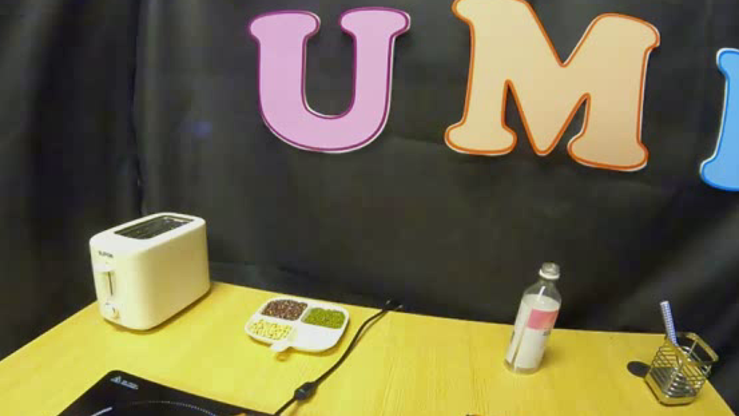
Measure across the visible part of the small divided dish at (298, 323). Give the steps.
Physical size ≈ 16.1 cm
Edge pixels: (246, 325), (348, 325)
Size in pixels = 348 − 246 = 102 px
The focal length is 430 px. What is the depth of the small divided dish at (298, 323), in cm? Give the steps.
Depth = focal length × physical size / size in pixels = 430 × 16.1 / 102 = 67.9 cm
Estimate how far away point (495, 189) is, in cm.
67.0
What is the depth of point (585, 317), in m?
0.706
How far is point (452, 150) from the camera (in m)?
0.667
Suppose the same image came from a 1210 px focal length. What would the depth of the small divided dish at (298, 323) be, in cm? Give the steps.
Depth = focal length × physical size / size in pixels = 1210 × 16.1 / 102 = 191.0 cm
